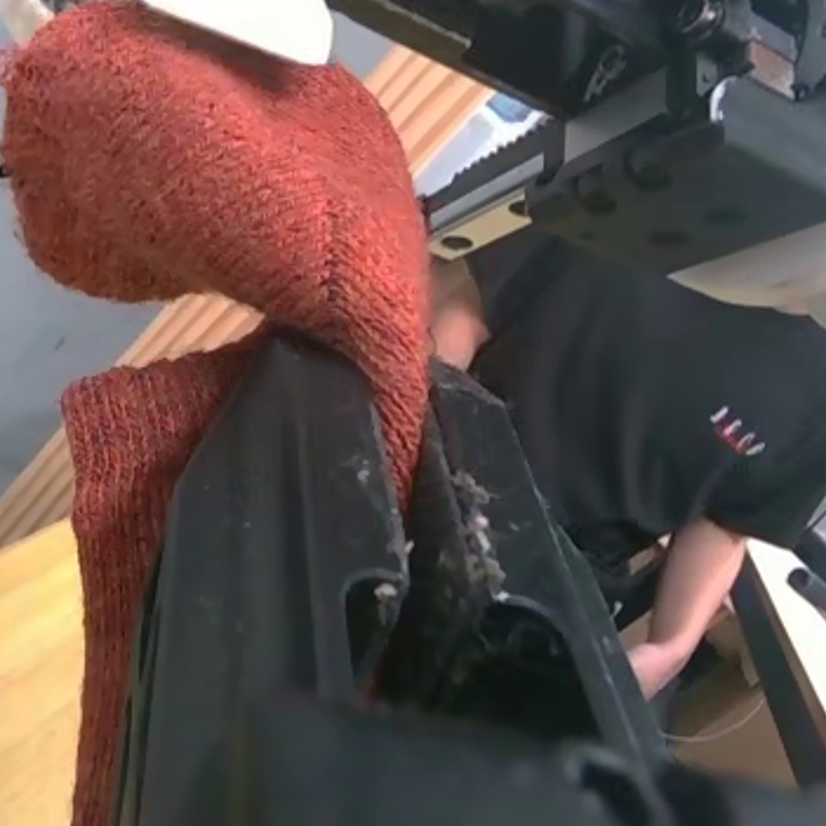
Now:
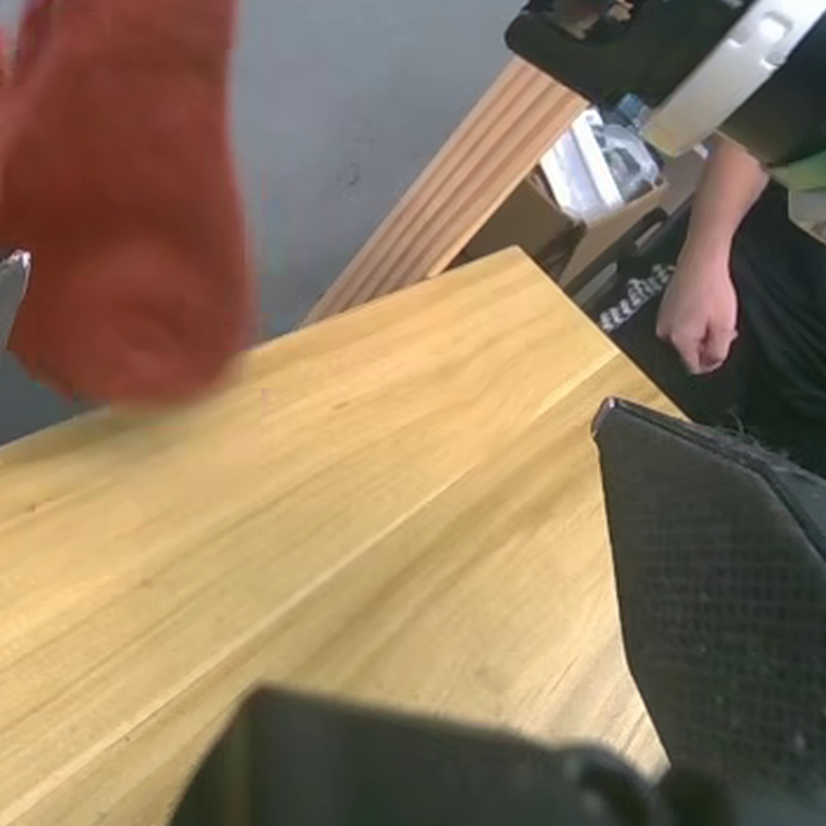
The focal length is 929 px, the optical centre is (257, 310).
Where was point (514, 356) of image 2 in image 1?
hidden
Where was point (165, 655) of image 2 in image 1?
out of view
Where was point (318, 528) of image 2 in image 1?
out of view
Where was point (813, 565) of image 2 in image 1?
on the gripper
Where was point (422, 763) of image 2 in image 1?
on the gripper
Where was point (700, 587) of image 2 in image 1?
on the gripper
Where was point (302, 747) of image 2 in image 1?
on the gripper
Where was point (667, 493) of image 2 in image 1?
on the gripper
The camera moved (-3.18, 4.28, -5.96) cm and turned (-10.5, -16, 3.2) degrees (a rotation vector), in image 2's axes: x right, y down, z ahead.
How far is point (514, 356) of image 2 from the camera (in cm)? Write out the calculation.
Same point in image 1: hidden, so can't triangulate
Depth ≈ 47.0 cm
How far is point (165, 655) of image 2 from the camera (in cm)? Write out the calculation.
Same point in image 1: out of view, so can't triangulate
Depth ≈ 29.5 cm
